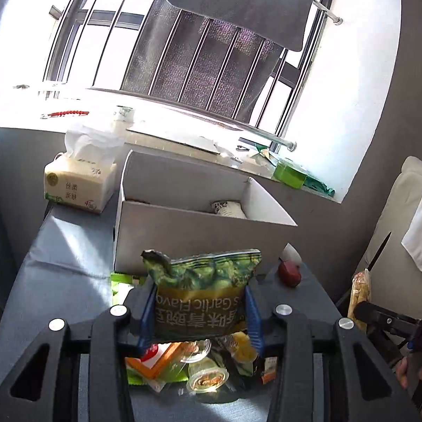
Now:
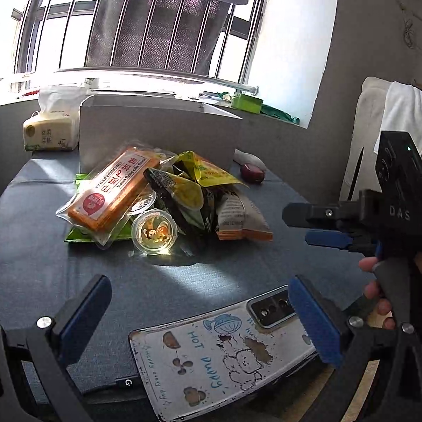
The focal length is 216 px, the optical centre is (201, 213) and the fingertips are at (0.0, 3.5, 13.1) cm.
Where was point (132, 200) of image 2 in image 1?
[186, 347]
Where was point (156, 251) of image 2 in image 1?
[204, 390]
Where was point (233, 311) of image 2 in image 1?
out of view
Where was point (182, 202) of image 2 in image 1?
[239, 359]
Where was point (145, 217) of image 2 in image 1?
[203, 374]
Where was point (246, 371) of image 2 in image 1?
out of view
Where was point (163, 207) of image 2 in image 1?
[219, 361]
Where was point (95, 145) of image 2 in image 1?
[133, 238]
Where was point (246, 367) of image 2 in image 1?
out of view
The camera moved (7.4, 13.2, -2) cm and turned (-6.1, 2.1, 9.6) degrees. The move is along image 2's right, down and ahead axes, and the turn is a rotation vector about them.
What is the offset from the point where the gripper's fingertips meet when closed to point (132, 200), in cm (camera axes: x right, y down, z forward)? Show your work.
Same point in image 1: (186, 347)
Lens distortion: too large to triangulate
Estimated depth ≈ 22.6 cm
Right of the camera ≈ -7.5 cm
Down from the camera ≈ -1.4 cm
Offset = (right, down, depth) − fingertips = (-7.5, -1.4, 22.6) − (0.0, 3.5, 13.1) = (-7.5, -4.9, 9.5) cm
Between the fingers? no
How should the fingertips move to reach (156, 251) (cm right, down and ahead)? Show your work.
Same point in image 1: (204, 390)
Lens distortion: too large to triangulate
Estimated depth ≈ 21.5 cm
Right of the camera ≈ -4.6 cm
Down from the camera ≈ 3.9 cm
Offset = (right, down, depth) − fingertips = (-4.6, 3.9, 21.5) − (0.0, 3.5, 13.1) = (-4.6, 0.4, 8.4) cm
Between the fingers? no
